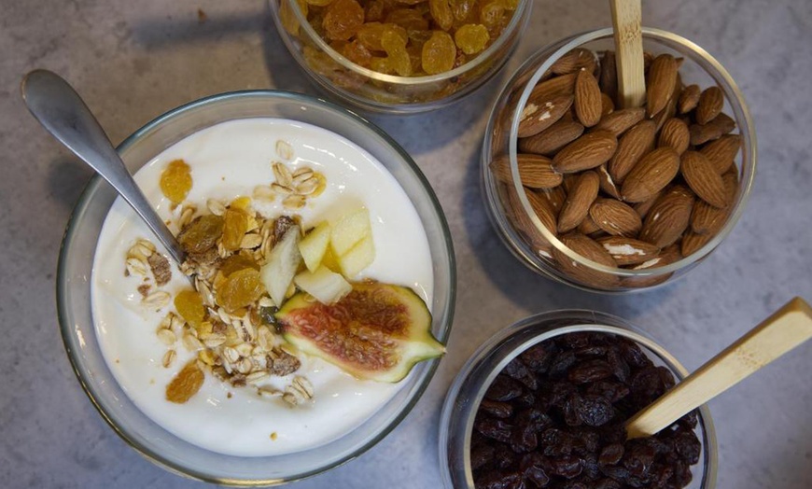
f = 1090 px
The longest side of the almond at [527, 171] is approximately 2.2 cm.
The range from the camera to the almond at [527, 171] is 33.7 cm.
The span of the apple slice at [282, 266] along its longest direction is 2.4 cm.
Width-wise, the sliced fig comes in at 3.0 cm.
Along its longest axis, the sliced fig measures 5.3 cm.
